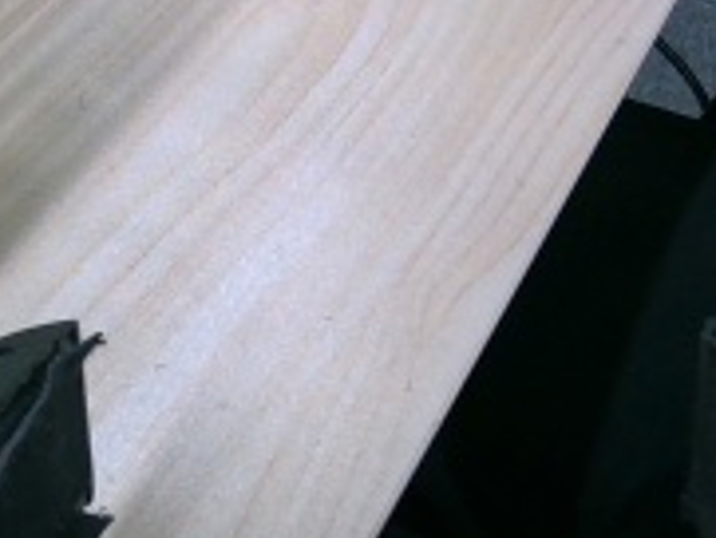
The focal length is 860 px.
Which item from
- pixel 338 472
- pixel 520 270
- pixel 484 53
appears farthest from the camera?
pixel 484 53

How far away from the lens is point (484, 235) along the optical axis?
0.474 feet

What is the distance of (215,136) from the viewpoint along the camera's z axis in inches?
5.83

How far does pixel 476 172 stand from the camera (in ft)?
0.496

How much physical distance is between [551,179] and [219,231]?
59 mm

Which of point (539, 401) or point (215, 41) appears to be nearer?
point (215, 41)

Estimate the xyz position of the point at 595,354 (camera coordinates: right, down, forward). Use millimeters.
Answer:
(72, 26, 262)

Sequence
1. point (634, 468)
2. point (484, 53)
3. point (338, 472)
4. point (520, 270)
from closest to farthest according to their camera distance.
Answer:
point (338, 472)
point (520, 270)
point (484, 53)
point (634, 468)

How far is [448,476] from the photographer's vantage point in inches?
10.13

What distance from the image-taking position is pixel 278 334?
130 mm

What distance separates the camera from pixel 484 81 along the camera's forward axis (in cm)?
16.3

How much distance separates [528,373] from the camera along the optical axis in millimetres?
262

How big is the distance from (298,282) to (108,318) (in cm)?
3.0

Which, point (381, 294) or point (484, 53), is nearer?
point (381, 294)

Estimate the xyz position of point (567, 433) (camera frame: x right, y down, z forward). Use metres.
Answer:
(0.062, 0.049, 0.256)

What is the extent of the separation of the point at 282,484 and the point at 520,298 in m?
0.165

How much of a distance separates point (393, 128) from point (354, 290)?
0.035m

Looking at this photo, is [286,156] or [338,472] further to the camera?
[286,156]

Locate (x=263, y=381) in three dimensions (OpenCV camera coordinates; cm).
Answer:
(-1.4, 1.7, 12.6)

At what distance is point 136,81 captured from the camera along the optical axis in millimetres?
152

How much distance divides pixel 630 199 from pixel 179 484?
20.9 cm

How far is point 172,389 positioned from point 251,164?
0.141 feet

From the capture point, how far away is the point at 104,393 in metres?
0.122
